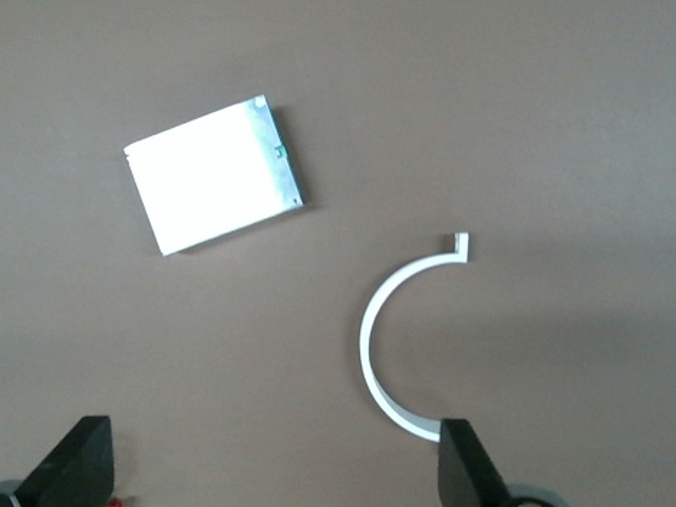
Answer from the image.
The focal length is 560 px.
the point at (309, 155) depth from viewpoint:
19.7 in.
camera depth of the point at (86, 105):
19.7 in.
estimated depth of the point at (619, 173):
19.5 in.
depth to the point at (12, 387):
20.6 in.
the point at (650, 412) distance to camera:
20.2 in.
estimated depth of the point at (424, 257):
19.4 in.
